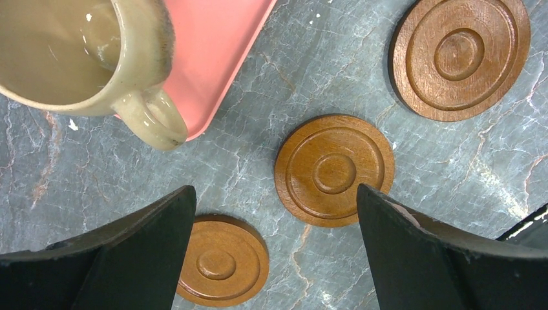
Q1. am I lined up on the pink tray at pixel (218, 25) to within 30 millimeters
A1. No.

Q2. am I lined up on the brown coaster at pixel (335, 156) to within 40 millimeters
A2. No.

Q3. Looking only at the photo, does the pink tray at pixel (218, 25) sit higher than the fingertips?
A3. Yes.

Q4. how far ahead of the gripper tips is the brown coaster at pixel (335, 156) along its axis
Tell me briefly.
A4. Estimated 79 millimeters.

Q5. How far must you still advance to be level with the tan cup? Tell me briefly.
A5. Estimated 123 millimeters.

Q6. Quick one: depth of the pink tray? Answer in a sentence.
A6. It's roughly 219 millimeters from the lens.

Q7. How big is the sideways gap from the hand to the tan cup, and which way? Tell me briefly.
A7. Something like 148 millimeters to the left.

